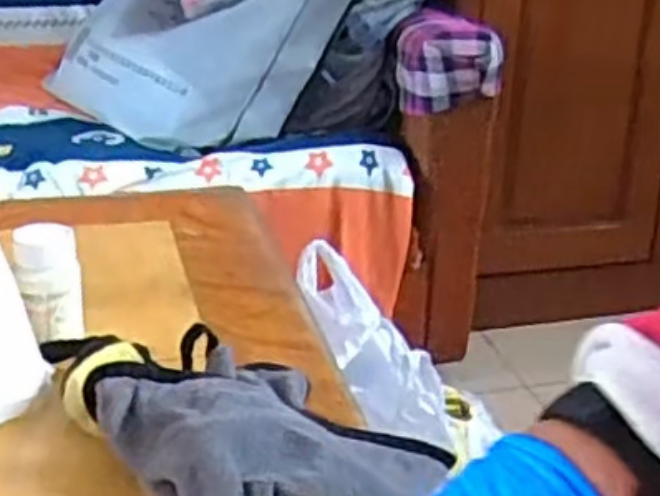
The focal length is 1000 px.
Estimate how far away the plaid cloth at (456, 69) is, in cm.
139.9
